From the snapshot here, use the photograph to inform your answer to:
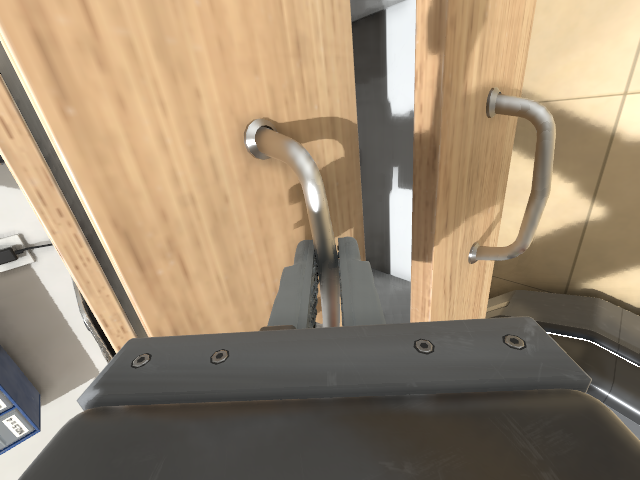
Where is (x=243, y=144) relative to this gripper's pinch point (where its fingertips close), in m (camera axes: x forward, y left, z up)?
(-0.021, 0.044, 0.057)

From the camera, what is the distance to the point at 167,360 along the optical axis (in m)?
0.071

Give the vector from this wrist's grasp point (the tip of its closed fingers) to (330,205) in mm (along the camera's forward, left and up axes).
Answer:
(35, -3, 32)

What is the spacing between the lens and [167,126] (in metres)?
0.118

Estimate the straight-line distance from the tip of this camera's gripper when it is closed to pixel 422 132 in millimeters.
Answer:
95

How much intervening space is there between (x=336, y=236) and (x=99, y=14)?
0.163 meters

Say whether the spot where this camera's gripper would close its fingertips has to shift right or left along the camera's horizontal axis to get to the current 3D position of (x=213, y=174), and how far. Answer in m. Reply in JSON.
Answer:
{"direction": "left", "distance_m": 0.057}

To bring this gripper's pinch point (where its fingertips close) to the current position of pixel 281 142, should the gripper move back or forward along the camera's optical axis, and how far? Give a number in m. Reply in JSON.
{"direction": "back", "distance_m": 0.032}

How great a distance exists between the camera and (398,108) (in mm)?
314

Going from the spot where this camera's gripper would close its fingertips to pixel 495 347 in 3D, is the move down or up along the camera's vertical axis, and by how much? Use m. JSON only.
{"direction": "down", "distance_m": 0.017}

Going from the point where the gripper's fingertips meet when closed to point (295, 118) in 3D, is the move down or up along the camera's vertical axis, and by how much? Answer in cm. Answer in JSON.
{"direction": "up", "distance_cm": 7.8}

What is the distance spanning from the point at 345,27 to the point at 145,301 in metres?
0.191

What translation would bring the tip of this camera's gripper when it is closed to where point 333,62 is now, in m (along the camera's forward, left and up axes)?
(0.008, -0.004, 0.117)

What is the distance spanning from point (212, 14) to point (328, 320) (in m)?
0.158

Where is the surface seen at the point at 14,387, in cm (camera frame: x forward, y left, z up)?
(72.3, 79.3, -38.3)

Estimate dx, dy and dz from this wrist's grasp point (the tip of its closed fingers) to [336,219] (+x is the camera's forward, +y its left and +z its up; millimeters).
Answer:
(43, -7, 23)

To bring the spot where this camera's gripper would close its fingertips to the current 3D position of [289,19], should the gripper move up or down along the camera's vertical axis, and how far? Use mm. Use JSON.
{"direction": "up", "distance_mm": 123}

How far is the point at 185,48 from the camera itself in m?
0.116

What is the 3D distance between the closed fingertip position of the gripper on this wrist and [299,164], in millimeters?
58

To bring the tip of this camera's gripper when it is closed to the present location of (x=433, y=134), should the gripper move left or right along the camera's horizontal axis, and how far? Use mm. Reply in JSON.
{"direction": "right", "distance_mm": 64}
